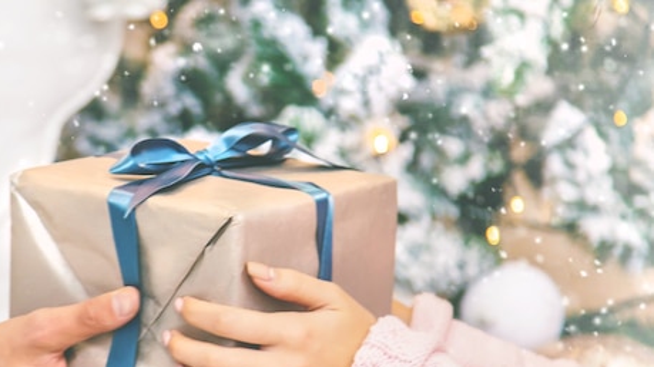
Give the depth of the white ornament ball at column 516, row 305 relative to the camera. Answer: roughly 1.51 m
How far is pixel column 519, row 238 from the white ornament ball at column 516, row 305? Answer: roughly 0.07 m
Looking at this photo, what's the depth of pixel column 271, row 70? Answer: roughly 1.49 m
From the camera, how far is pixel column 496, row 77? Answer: roughly 1.47 m
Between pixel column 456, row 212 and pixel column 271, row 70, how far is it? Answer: roughly 0.23 m
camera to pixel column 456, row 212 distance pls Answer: roughly 1.50 m
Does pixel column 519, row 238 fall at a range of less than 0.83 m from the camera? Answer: no
